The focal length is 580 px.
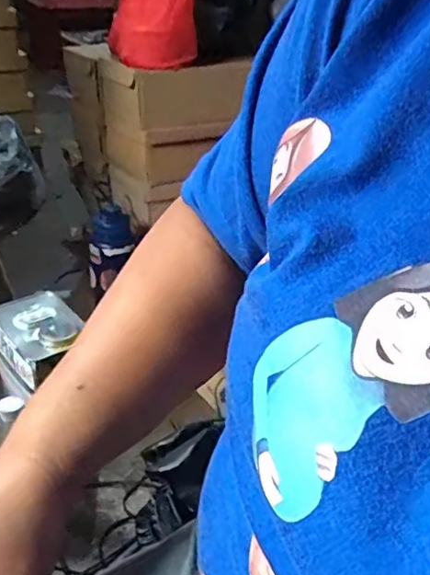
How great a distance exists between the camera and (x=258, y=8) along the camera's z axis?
1169 millimetres

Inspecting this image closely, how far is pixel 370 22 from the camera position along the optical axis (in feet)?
0.63

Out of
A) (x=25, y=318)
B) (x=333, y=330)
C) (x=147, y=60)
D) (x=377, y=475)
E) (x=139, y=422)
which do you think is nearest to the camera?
(x=377, y=475)

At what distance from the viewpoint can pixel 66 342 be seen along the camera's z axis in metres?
0.84

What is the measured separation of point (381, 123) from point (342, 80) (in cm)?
2.5

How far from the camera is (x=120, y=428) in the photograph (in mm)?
309

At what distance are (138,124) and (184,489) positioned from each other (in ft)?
2.19

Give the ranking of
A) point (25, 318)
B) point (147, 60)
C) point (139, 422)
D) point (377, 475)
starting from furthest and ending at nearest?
point (147, 60) → point (25, 318) → point (139, 422) → point (377, 475)

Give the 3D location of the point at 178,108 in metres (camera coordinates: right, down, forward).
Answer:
(-0.067, -0.331, 1.096)

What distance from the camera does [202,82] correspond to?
1.11m

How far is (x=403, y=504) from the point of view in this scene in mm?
141

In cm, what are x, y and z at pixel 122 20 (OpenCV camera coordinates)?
(-16.8, -48.7, 109.5)

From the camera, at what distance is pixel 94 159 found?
1275mm

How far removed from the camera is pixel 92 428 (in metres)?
0.29

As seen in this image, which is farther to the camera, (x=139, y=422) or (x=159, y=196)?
(x=159, y=196)

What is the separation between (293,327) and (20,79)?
84.68 inches

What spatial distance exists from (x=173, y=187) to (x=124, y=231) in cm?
13.7

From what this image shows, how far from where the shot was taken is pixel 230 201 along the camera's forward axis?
1.016 feet

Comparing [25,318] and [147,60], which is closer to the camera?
[25,318]

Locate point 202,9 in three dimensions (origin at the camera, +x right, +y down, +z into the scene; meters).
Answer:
(-0.021, -0.484, 1.041)

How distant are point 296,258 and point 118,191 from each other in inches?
39.66

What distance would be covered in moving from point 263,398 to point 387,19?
0.422ft

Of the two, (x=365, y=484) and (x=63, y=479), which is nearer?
(x=365, y=484)
